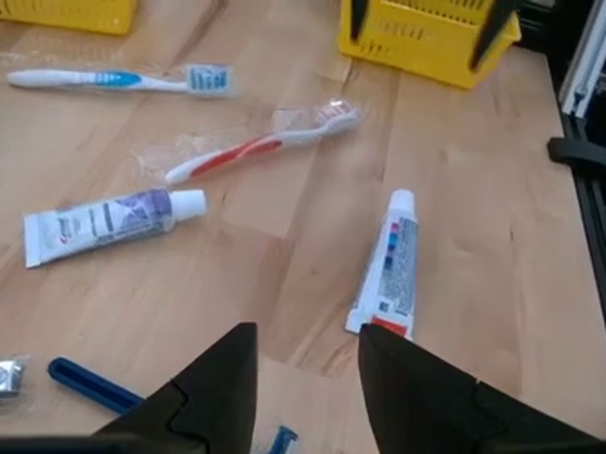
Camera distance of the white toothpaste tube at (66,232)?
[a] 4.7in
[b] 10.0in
[b] 10.0in

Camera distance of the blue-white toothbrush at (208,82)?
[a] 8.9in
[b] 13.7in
[b] 13.7in

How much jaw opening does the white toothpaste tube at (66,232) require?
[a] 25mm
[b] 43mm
[a] 25mm

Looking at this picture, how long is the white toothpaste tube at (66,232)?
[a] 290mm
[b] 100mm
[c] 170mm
[b] 100mm

